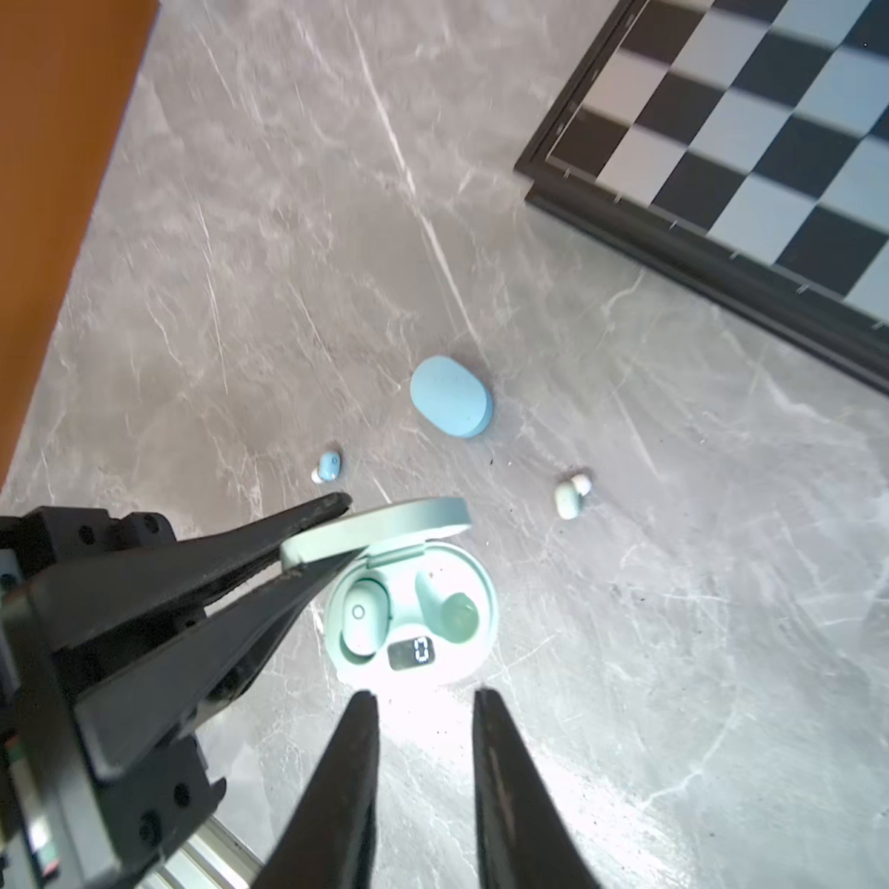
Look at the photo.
> So in this frame, is the gripper off to the left or the right of the seated bud at x=364, y=616?
Right.
> Is the gap between the gripper fingertips and the small display at x=413, y=650 larger than 4 cm, measured in a straight line?
Yes.
